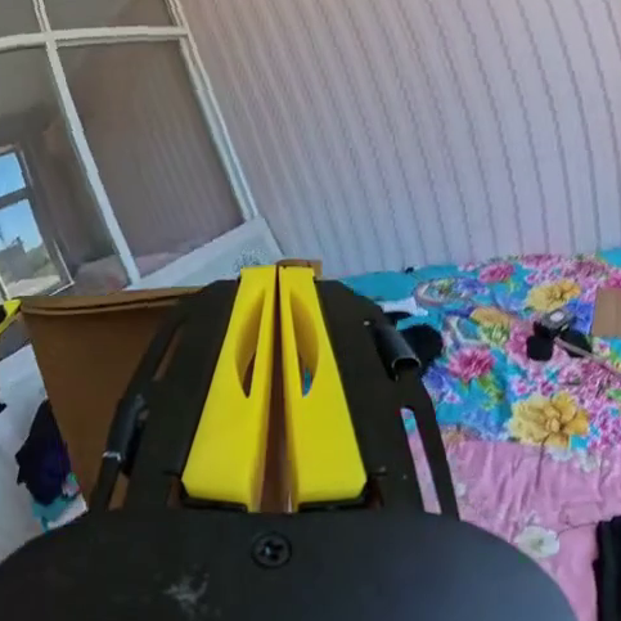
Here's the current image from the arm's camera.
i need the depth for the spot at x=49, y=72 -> 1.140 m
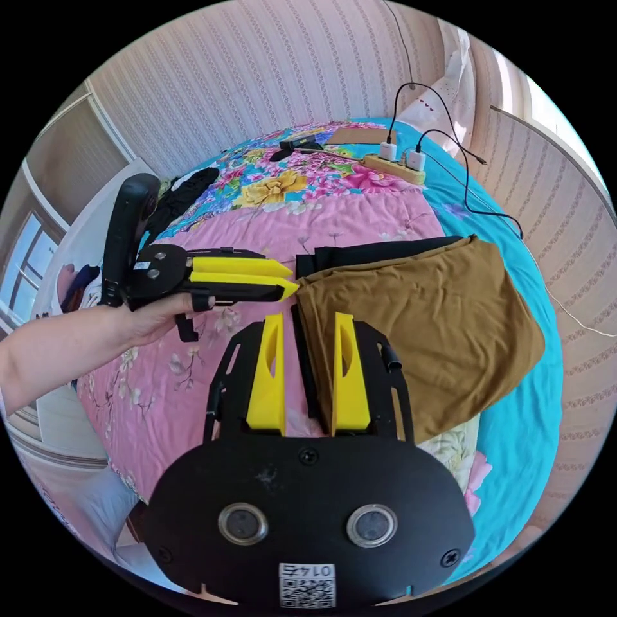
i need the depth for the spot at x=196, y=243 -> 0.384 m
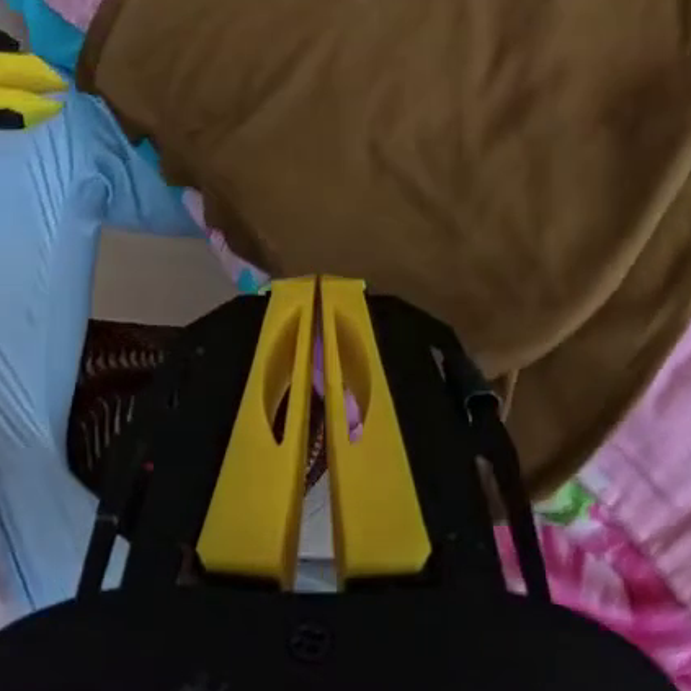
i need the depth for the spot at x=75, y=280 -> 0.361 m
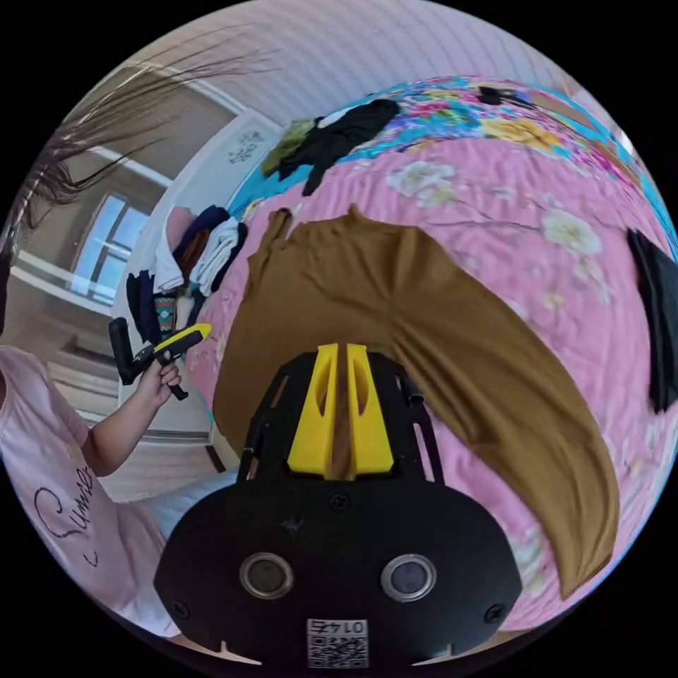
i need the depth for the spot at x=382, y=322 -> 0.248 m
